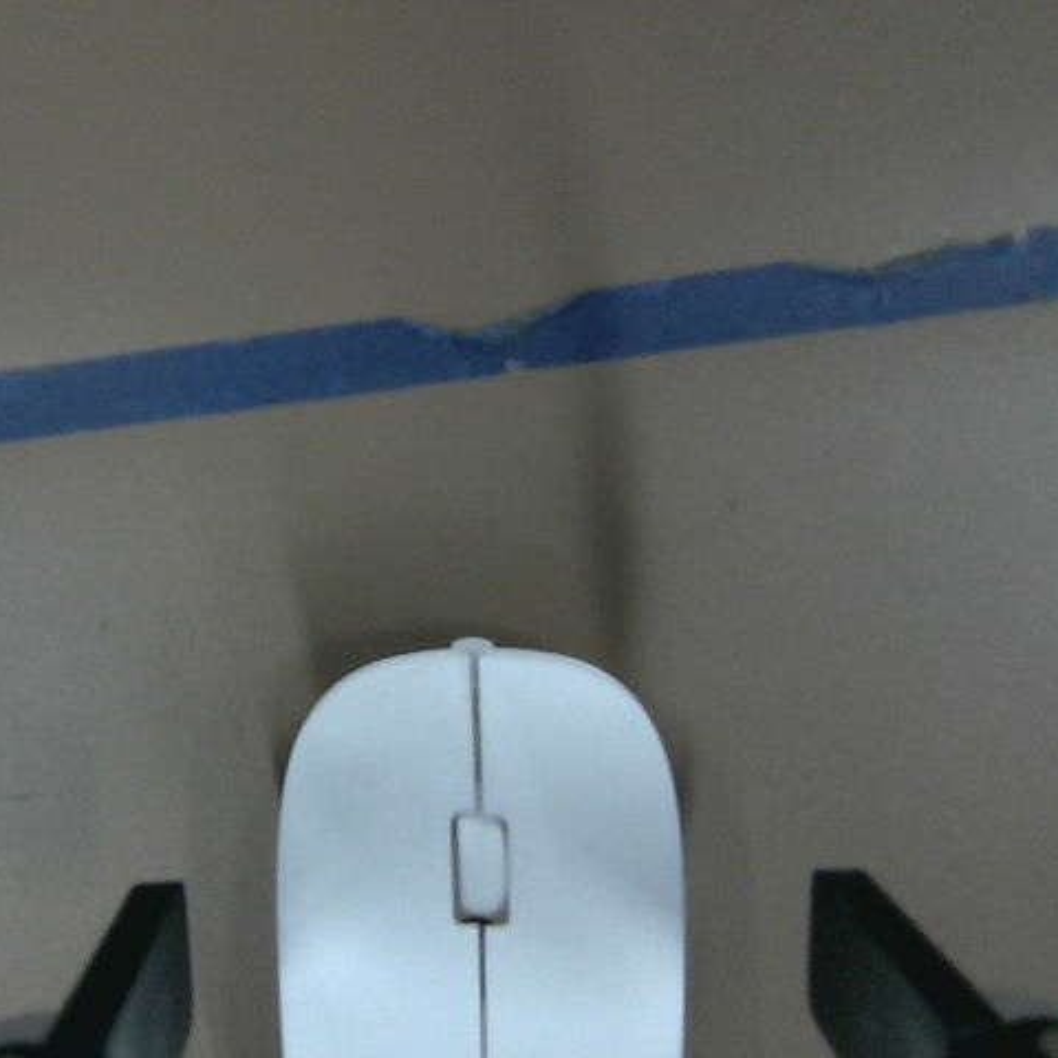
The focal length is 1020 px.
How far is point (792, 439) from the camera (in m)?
0.15
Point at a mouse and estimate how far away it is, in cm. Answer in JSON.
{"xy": [483, 891], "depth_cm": 13.9}
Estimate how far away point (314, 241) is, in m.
0.14
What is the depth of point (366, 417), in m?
0.14
